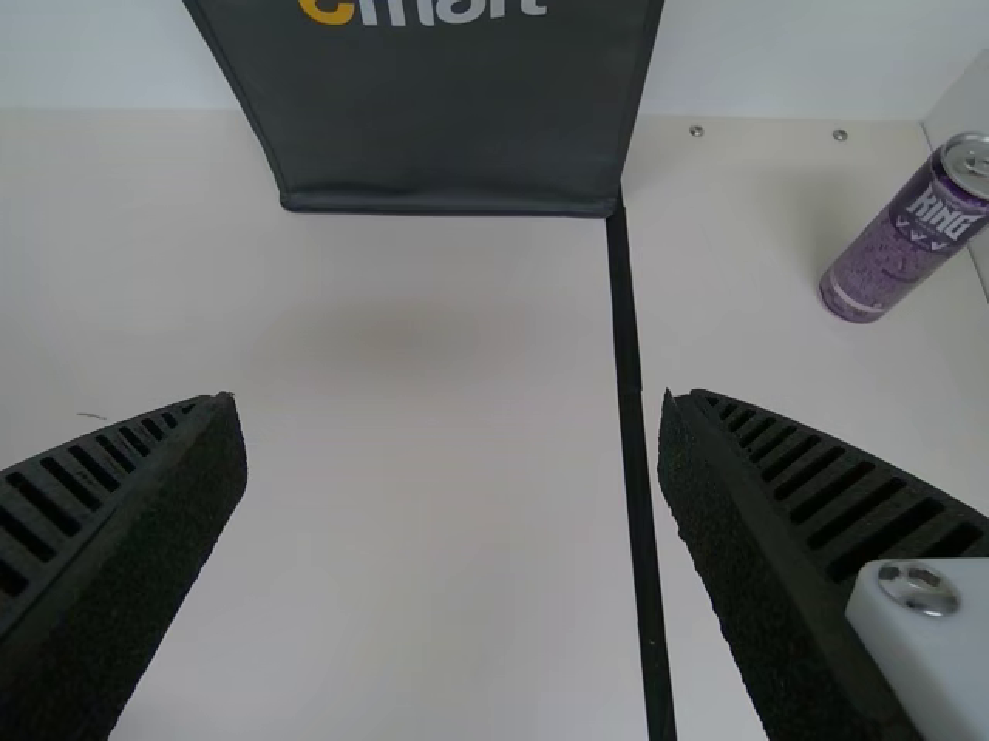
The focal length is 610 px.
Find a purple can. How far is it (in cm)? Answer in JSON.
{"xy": [910, 232], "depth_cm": 40.7}
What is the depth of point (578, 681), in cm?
38.8
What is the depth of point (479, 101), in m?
0.438
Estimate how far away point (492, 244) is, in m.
0.528
